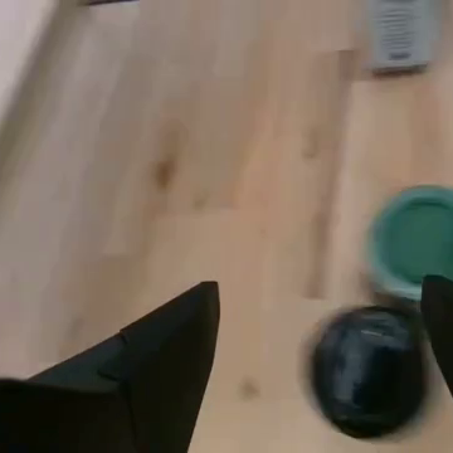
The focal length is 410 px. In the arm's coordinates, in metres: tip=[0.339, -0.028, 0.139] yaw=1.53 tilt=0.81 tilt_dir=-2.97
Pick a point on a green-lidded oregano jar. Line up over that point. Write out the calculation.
Green-lidded oregano jar: at (432, 239)
Spot straight below the gripper: (336, 329)
Gap right in the image ≈ 0.036 m
Gap up in the image ≈ 0.029 m
Image right, in the arm's axes = (cos(yaw), sin(yaw)) = (cos(1.53), sin(1.53)) = (0.041, 0.999)
Image up, in the arm's axes = (-sin(yaw), cos(yaw)) = (-0.999, 0.041)
Move = gap right * image right + gap up * image up = 0.036 * (0.041, 0.999) + 0.029 * (-0.999, 0.041) = (-0.027, 0.037) m
Goal = tip + move = (0.339, -0.028) + (-0.027, 0.037) = (0.312, 0.009) m
Distance to move = sqrt((-0.027)^2 + 0.037^2) = 0.046 m
Lined up to begin with (within 0.02 m)? 0.046 >= 0.02, so no
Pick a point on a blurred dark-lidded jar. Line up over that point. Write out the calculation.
Blurred dark-lidded jar: at (369, 369)
Spot straight below the gripper: (336, 329)
Gap right in the image ≈ 0.011 m
Gap up in the image ≈ -0.014 m
Image right, in the arm's axes = (cos(yaw), sin(yaw)) = (cos(1.53), sin(1.53)) = (0.041, 0.999)
Image up, in the arm's axes = (-sin(yaw), cos(yaw)) = (-0.999, 0.041)
Move = gap right * image right + gap up * image up = 0.011 * (0.041, 0.999) + (-0.014) * (-0.999, 0.041) = (0.014, 0.010) m
Goal = tip + move = (0.339, -0.028) + (0.014, 0.010) = (0.353, -0.018) m
Distance to move = sqrt(0.014^2 + 0.010^2) = 0.017 m
Lined up to begin with (within 0.02 m)? 0.017 < 0.02, so yes
